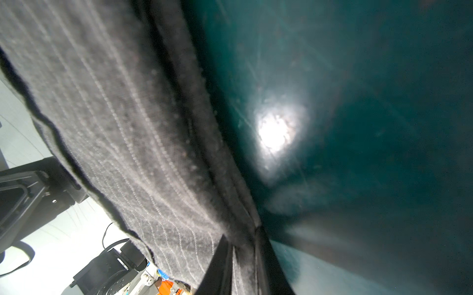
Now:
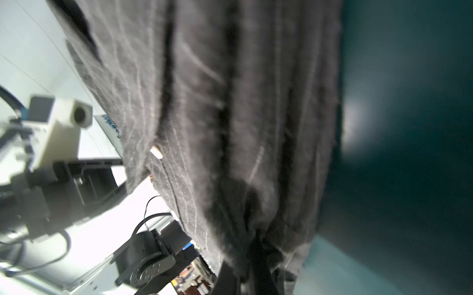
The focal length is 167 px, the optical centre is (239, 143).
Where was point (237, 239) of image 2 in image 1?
moved
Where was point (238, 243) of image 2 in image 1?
moved
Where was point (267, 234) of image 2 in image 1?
moved
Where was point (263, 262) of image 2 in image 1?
on the gripper
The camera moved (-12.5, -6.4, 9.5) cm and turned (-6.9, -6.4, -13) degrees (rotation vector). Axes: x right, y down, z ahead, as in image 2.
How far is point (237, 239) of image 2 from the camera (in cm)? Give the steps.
Match in image 1: it moved, so can't triangulate
Depth by eye ≈ 7.5 cm
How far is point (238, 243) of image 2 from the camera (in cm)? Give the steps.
Match in image 1: it moved, so can't triangulate
Depth by eye ≈ 7.5 cm
